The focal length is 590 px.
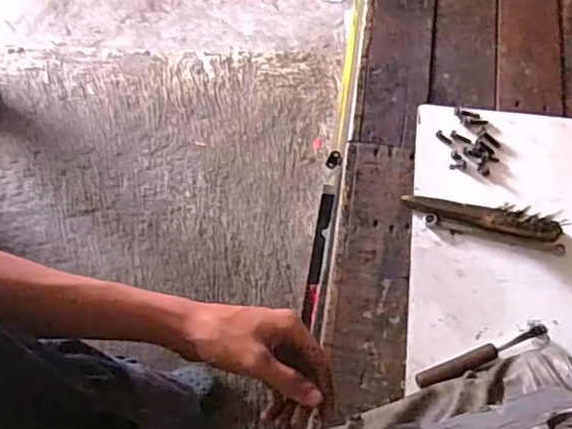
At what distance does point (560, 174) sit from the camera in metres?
0.832

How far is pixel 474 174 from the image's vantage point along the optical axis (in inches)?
32.72

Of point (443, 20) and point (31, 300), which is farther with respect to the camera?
point (443, 20)

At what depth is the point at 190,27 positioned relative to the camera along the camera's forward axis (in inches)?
72.06

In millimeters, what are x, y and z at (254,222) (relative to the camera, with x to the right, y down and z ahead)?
(-81, 19, 1512)

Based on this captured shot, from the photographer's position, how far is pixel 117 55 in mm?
1684

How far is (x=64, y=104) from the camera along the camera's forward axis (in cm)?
160.8

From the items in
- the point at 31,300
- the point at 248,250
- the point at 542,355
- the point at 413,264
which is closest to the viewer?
the point at 31,300

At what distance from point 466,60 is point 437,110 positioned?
0.346ft

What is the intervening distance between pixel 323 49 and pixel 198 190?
593 millimetres

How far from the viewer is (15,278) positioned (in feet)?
1.468

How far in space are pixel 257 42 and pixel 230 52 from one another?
0.151 metres

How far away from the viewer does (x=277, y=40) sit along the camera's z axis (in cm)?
179.6

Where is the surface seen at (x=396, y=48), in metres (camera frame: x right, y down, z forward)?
(0.171, -0.257, 0.924)

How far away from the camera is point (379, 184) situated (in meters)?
0.831

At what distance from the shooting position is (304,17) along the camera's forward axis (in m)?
1.870

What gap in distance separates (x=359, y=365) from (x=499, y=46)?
53.4cm

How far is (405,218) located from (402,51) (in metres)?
0.280

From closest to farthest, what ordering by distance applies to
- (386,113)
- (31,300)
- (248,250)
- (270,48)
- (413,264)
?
1. (31,300)
2. (413,264)
3. (386,113)
4. (248,250)
5. (270,48)

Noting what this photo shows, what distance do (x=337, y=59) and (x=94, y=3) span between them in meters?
0.820

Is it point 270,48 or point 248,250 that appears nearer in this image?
point 248,250

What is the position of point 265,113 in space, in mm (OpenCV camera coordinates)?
(-57, -279, 1629)
